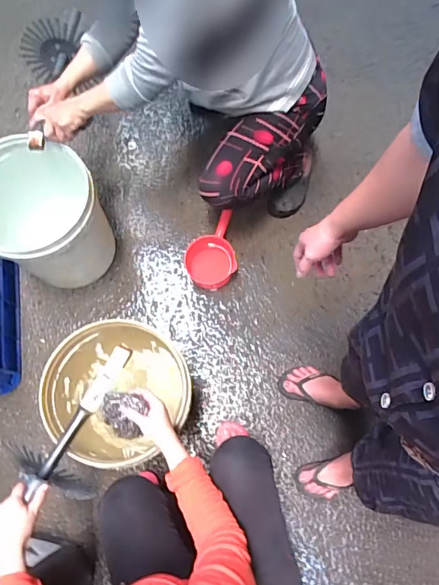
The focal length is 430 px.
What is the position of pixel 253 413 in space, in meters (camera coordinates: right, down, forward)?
(0.103, 0.362, 1.215)

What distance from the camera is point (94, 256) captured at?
1.201 m

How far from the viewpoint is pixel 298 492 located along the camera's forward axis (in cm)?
114.9

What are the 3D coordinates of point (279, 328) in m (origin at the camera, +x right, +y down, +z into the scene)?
(0.191, 0.122, 1.309)

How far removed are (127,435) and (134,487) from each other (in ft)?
0.340

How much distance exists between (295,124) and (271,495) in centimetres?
92.9

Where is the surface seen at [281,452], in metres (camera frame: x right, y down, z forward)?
(0.181, 0.467, 1.187)

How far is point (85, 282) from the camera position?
1.329 metres

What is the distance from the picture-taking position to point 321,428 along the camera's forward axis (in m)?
1.208

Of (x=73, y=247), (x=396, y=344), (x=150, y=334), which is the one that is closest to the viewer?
(x=396, y=344)

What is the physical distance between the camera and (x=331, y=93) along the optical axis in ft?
5.325

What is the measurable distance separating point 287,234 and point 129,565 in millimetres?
1023

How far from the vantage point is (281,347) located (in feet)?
4.227

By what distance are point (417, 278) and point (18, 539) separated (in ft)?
2.728

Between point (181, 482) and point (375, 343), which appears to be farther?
point (181, 482)

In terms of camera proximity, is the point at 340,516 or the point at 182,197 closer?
the point at 340,516

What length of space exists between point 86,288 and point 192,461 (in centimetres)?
76.5

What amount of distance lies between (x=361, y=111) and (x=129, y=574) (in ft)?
5.287

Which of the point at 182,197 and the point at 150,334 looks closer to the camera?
the point at 150,334

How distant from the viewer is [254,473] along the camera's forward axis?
0.769 m

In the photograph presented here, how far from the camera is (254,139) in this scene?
113.9cm

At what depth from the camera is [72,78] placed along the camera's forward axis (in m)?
1.218

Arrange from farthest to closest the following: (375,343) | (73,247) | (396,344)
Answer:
(73,247) > (375,343) > (396,344)
